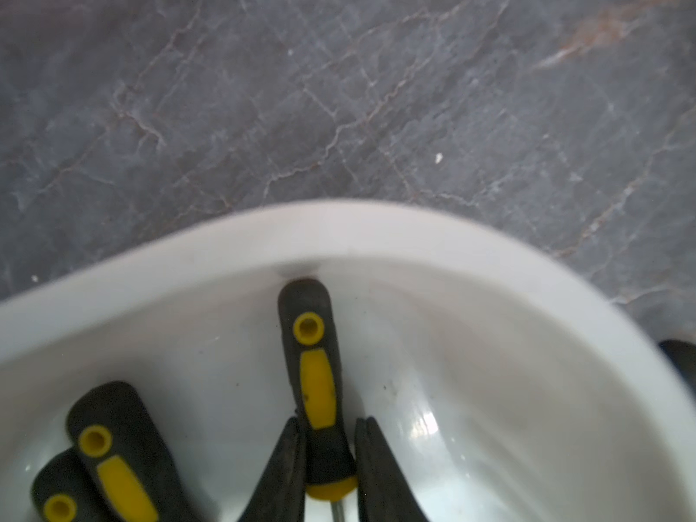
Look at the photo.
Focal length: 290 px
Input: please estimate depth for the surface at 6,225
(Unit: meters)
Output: Approximately 0.087 m
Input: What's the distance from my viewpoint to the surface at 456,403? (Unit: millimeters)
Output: Approximately 100 mm
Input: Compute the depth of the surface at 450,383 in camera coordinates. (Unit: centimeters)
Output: Approximately 10.0 cm
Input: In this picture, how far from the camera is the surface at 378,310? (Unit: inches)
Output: Approximately 3.8 in
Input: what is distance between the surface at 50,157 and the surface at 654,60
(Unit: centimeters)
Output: Approximately 20.1 cm
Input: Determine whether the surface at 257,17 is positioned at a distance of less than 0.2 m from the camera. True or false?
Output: True
